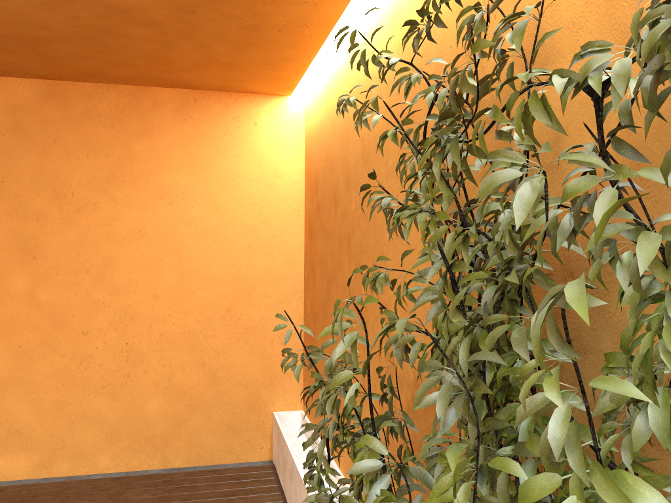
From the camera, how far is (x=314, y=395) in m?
4.38

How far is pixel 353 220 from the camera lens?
329 cm

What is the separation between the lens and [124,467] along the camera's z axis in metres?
4.52

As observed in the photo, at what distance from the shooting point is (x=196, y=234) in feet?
15.1

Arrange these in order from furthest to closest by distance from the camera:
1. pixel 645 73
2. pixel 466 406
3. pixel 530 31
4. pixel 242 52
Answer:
pixel 242 52, pixel 530 31, pixel 466 406, pixel 645 73

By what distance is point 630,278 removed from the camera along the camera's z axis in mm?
880

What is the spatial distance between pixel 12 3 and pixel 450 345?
9.85 feet

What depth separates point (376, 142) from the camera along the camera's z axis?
2869mm

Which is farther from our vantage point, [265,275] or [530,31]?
[265,275]

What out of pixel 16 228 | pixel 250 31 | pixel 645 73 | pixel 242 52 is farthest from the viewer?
pixel 16 228

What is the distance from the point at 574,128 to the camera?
53.3 inches

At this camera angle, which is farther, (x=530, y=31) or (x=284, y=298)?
(x=284, y=298)

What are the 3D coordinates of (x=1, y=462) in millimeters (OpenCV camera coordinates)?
(-2484, 1567, 4324)

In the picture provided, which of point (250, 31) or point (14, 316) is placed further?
point (14, 316)

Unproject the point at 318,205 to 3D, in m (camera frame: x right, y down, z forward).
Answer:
(-0.12, -0.34, 4.24)

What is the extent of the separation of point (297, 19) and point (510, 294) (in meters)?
2.51

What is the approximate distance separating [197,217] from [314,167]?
1.02 m

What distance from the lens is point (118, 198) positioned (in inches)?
176

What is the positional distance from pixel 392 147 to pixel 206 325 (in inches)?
103

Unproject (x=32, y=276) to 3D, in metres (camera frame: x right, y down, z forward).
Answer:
(-2.27, 0.18, 4.35)

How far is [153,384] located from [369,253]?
2.48 m

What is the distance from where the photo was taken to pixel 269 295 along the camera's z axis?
4761 millimetres

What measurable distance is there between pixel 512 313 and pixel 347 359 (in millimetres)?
405
